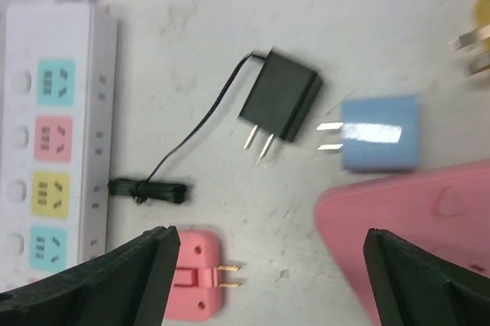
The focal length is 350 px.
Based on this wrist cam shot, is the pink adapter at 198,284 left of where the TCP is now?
yes

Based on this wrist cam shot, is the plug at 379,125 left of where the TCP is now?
no

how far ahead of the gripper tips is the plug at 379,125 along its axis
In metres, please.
0.071

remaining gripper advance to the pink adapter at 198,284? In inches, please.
1.0

